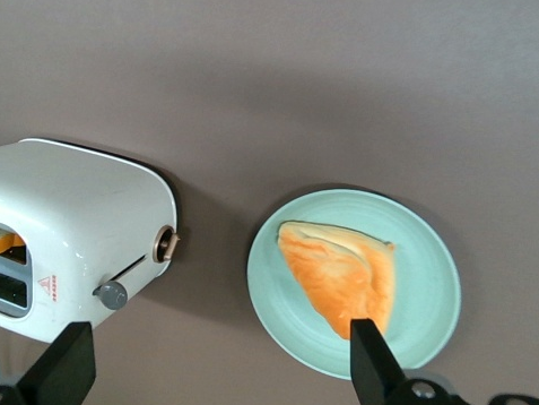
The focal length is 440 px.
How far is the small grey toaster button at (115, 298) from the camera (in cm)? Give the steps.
Actual size: about 2.4 cm
Edges: (103, 284), (123, 306)
Apparent size = sqrt((123 - 103)^2 + (306 - 284)^2) = 30 px
Depth = focal length * actual size / apparent size = 440 * 2.4 / 30 = 35.2 cm
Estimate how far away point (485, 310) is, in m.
0.401
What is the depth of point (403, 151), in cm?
39.2
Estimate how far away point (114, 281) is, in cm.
35.2
